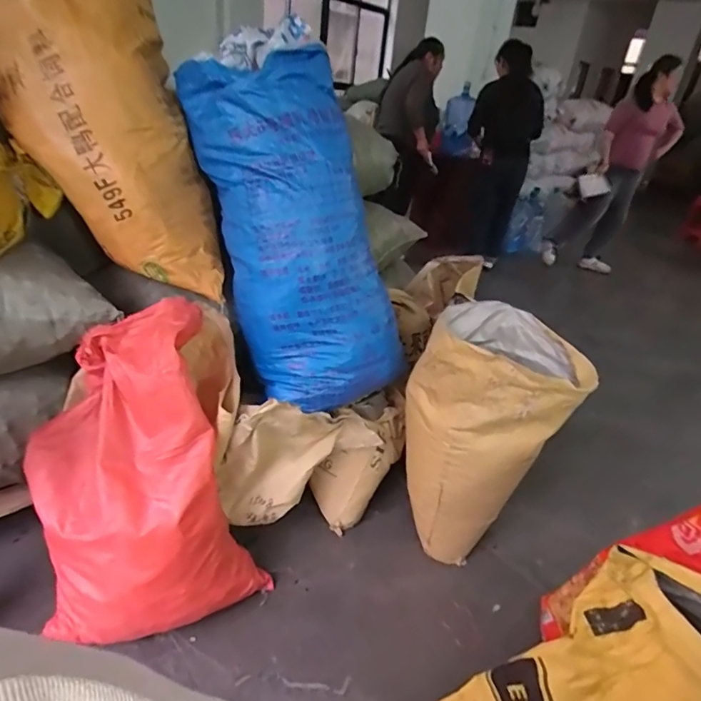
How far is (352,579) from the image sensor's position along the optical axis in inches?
48.46

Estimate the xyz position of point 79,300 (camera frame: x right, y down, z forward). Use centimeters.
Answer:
(-64.8, -12.0, 112.9)

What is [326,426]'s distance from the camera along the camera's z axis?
1.22 m

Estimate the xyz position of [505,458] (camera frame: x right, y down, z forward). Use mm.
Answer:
(386, 269, 1174)

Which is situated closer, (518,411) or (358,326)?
(518,411)

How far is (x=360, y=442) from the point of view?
50.27 inches

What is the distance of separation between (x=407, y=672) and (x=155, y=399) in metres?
0.85

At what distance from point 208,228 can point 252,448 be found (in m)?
0.57

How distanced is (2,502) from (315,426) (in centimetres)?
81.0

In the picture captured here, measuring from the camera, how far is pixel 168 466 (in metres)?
1.00

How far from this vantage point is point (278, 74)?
1.05 metres

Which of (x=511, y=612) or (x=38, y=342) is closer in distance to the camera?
(x=38, y=342)

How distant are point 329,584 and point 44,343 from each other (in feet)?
3.00

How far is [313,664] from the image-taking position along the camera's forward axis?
104.9cm

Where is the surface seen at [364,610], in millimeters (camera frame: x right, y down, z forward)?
(35, 649, 1176)

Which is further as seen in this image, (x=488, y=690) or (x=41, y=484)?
(x=41, y=484)

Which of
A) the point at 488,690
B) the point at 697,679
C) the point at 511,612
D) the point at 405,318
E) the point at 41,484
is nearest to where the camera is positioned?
the point at 697,679

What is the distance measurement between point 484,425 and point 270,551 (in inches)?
28.80

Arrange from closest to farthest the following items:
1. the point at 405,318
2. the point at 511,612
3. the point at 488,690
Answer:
the point at 488,690 < the point at 511,612 < the point at 405,318

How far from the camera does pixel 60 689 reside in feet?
0.49

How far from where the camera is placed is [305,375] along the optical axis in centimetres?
117.4

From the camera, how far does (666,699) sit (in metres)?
0.68

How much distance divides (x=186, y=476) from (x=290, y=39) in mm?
1000
